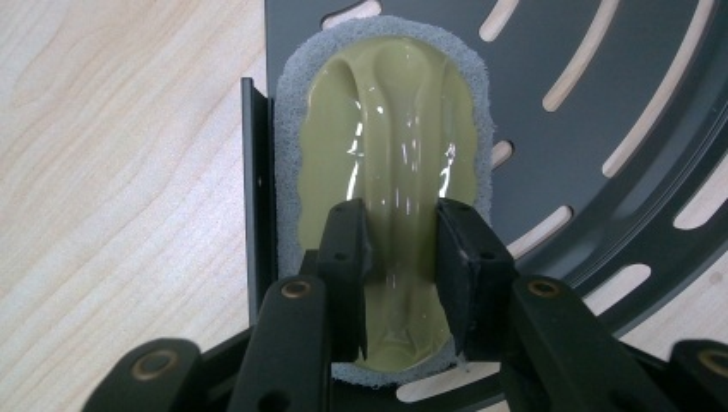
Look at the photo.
> What's the camera's distance to the surface at <378, 124>? Reply in plain English.
Measured from the camera, the surface at <378, 124> is 0.101 metres away.
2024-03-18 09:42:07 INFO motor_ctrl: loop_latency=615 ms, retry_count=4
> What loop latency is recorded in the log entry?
615 ms
> Need depth of the sponge @ <387, 129> from the camera. Reply in plain English.
Seen from the camera, the sponge @ <387, 129> lies at a depth of 0.100 metres.
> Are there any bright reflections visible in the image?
Yes, there are bright white reflections on the glossy olive-green plastic.
> i need the depth for the surface at <23, 380>
Reply in plain English.
The distance between the camera and the surface at <23, 380> comes out to 0.161 metres.
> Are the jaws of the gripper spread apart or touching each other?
The jaws are spread apart, with the olive-green handle between them.
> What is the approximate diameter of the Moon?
The Moon is approximately 3,474 kilometres in diameter.
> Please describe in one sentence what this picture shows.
A black two-jawed gripper is positioned around the olive-green plastic handle of a grey scrubbing sponge, which lies on a dark slotted object atop a pale wood-grain surface.
